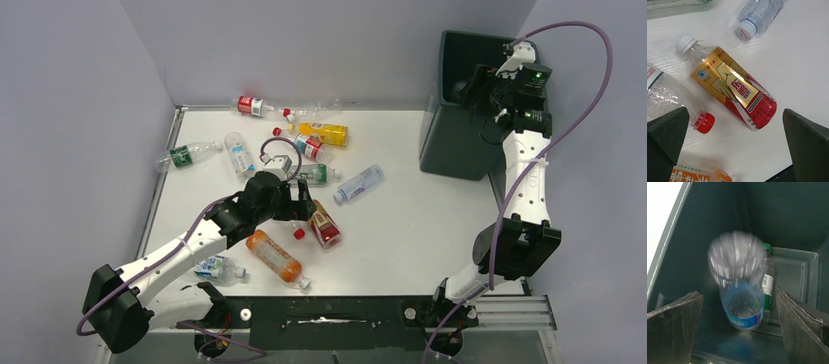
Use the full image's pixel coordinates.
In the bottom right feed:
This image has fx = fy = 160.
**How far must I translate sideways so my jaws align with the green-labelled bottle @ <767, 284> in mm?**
Right: 71 mm

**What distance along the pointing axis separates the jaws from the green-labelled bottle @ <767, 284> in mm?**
About 173 mm

